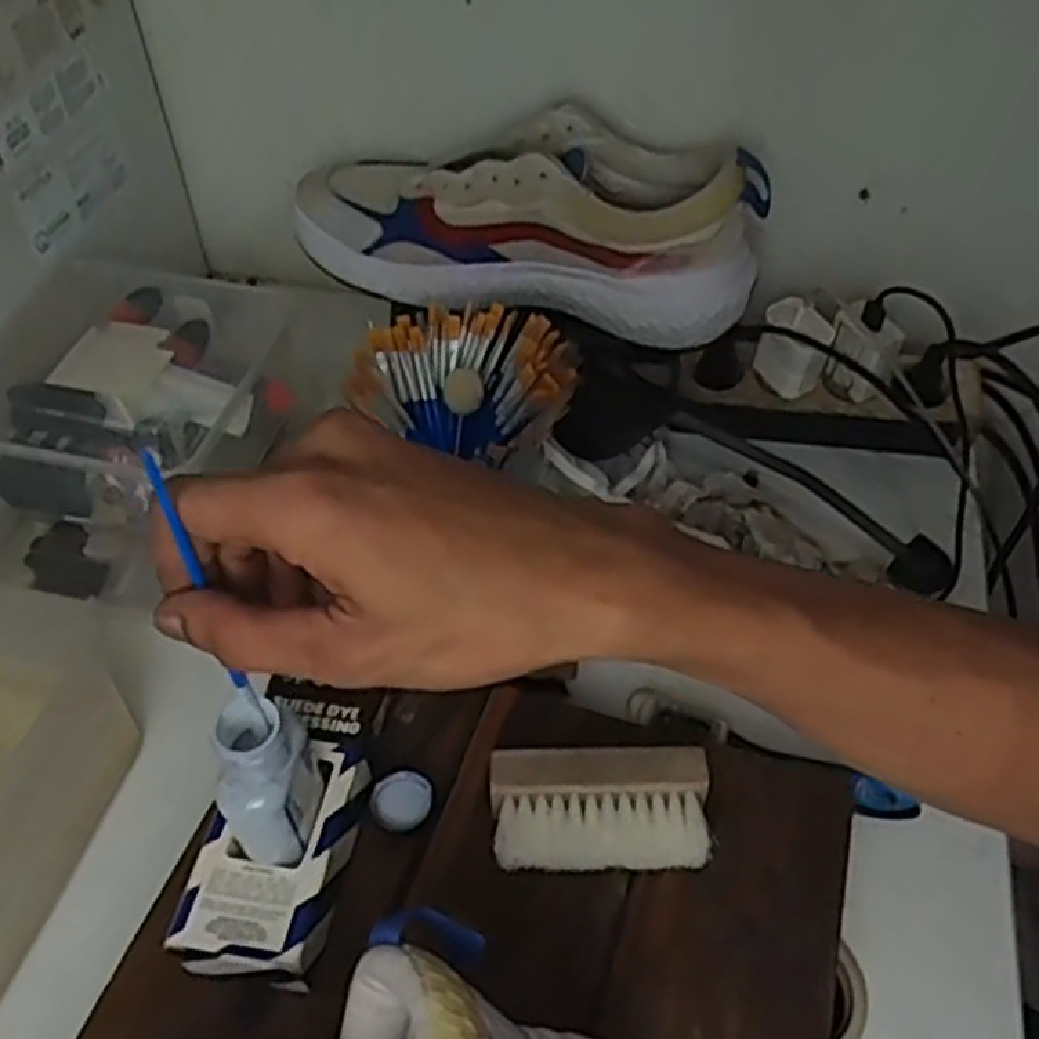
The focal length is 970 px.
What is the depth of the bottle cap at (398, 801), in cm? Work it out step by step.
Edge pixels: (369, 801), (433, 801)
Real size across the line of sight ≈ 2.9 cm
Apparent size = 433 - 369 = 64 px
Distance = focal length · real size / apparent size = 970 · 2.9 / 64 = 44.0 cm
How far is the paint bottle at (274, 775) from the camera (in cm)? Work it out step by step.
Edge pixels: (261, 694), (265, 865)
Real size across the line of sight ≈ 7.0 cm
Apparent size = √((265 - 261)² + (865 - 694)²) = 171 px
Distance = focal length · real size / apparent size = 970 · 7.0 / 171 = 39.7 cm
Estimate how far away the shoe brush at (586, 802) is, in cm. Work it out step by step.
Edge pixels: (490, 807), (704, 807)
Real size across the line of sight ≈ 9.4 cm
Apparent size = 704 - 490 = 214 px
Distance = focal length · real size / apparent size = 970 · 9.4 / 214 = 42.6 cm
